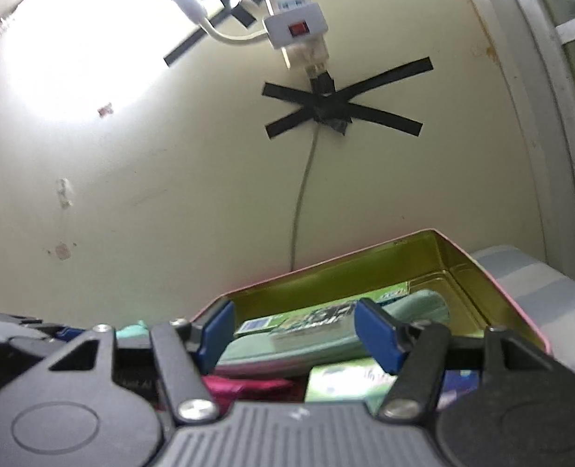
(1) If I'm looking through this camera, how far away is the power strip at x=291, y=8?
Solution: That's 355 mm.
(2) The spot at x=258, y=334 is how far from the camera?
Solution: Maybe 365 mm.
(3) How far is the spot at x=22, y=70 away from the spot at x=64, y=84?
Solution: Roughly 144 mm in a straight line.
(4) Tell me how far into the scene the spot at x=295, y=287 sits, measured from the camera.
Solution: 453 mm from the camera.
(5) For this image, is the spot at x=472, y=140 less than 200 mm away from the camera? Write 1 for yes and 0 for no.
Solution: 0
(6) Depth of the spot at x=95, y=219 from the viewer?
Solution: 498 mm.
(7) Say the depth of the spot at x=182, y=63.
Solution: Around 428 mm.
